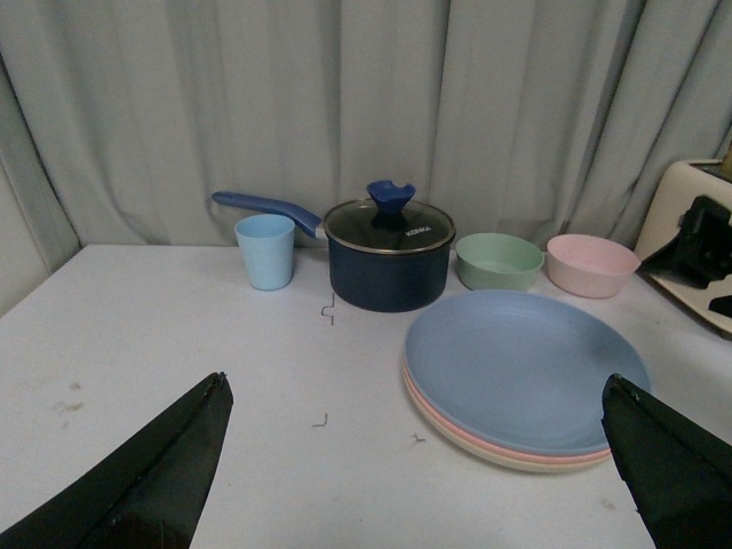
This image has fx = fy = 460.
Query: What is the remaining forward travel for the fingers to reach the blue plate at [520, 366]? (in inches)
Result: 11.4 in
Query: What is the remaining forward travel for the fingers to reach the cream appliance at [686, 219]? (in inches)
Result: 11.0 in
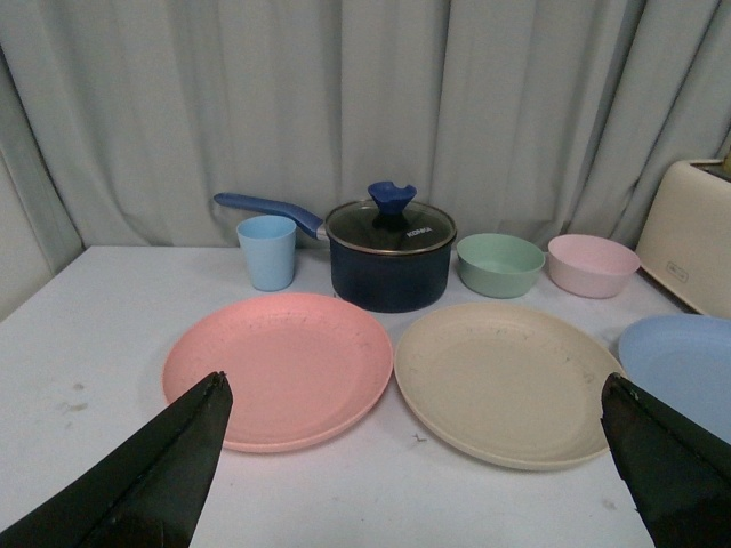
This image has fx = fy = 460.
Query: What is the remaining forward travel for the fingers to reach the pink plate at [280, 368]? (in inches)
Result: 11.5 in
